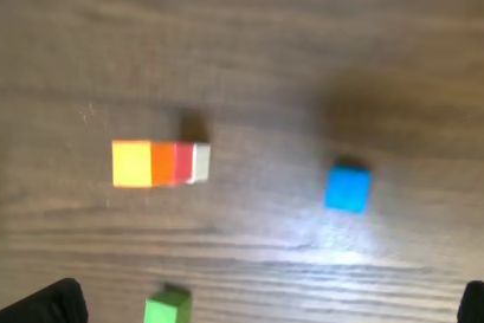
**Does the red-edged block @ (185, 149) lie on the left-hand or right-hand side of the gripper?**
Left, as far as I can tell.

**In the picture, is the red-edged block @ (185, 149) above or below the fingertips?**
The red-edged block @ (185, 149) appears above the fingertips in the picture.

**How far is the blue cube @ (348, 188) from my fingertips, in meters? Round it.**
The blue cube @ (348, 188) is 0.16 meters away.

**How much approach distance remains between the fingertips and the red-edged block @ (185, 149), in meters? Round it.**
Approx. 0.16 meters.

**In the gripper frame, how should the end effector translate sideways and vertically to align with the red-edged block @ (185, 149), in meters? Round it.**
It's 0.06 meters left and 0.03 meters down in the gripper's frame.

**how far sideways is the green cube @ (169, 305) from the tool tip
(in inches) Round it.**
From here, 3 inches left.

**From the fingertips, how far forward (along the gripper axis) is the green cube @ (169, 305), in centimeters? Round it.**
Approximately 14 centimeters.

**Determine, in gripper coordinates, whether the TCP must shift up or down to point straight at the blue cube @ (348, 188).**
In gripper coordinates, pointing straight at the blue cube @ (348, 188) requires the gripper to move down.

